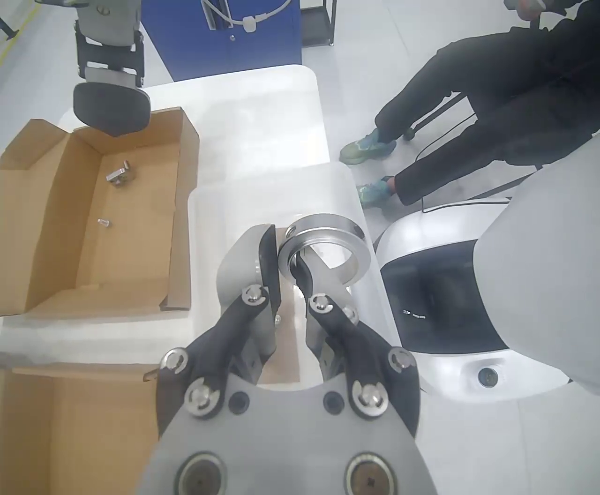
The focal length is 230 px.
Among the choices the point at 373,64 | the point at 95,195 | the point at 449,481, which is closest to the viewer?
the point at 95,195

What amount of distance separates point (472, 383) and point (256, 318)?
753mm

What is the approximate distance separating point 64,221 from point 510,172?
5.631 feet

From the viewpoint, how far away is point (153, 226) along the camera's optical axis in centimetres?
37.1

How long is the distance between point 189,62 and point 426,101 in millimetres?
1056

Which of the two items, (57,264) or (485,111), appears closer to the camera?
(57,264)

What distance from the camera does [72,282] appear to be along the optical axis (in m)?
0.349

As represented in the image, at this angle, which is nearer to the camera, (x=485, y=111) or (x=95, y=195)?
(x=95, y=195)

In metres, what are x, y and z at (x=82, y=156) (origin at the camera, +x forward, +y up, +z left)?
(0.390, 0.166, 0.385)

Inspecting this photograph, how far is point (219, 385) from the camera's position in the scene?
61mm

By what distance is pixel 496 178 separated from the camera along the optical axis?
1.085m

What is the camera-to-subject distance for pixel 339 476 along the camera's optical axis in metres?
0.046

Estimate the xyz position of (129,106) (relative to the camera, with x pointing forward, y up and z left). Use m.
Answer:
(0.188, 0.124, 0.142)

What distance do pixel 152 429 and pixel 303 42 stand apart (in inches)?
78.68

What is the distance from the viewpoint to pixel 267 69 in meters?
0.467

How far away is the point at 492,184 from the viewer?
107.4cm

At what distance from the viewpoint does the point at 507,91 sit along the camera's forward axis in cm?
65.6

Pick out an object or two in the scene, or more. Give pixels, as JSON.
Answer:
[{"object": "clear bin", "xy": [263, 196]}, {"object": "metal ring", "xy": [328, 223]}]
